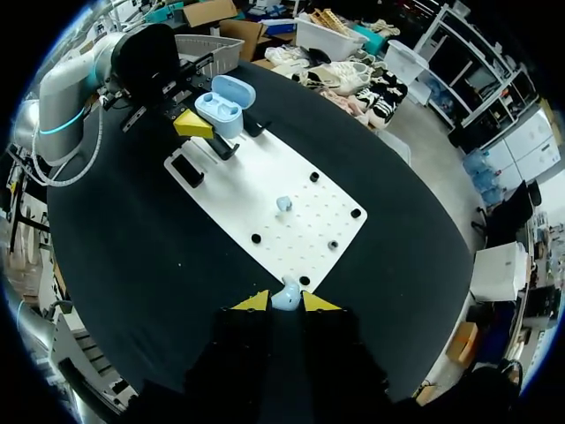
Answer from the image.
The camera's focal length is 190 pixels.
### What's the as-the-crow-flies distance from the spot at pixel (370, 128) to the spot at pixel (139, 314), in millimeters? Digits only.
930

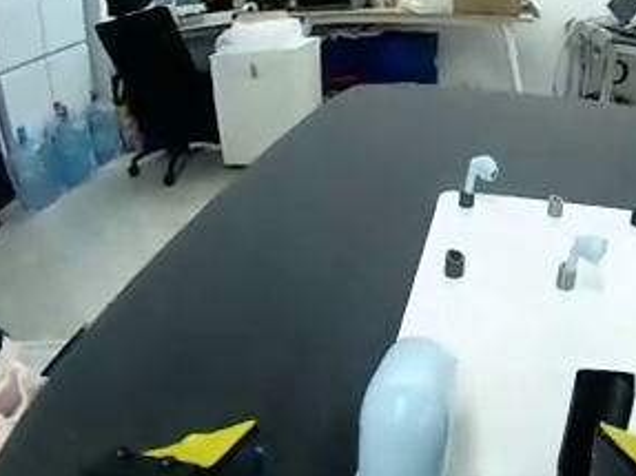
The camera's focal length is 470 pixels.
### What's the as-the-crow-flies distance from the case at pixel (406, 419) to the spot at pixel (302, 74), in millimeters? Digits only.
2217

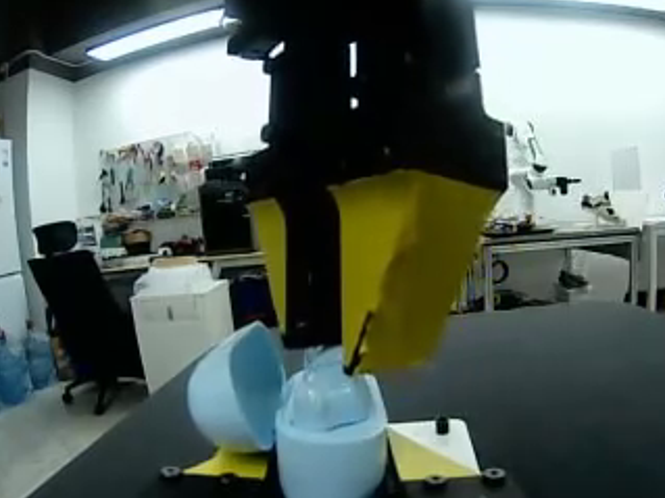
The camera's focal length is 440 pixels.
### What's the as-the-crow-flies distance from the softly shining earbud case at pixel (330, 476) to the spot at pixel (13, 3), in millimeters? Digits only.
4437

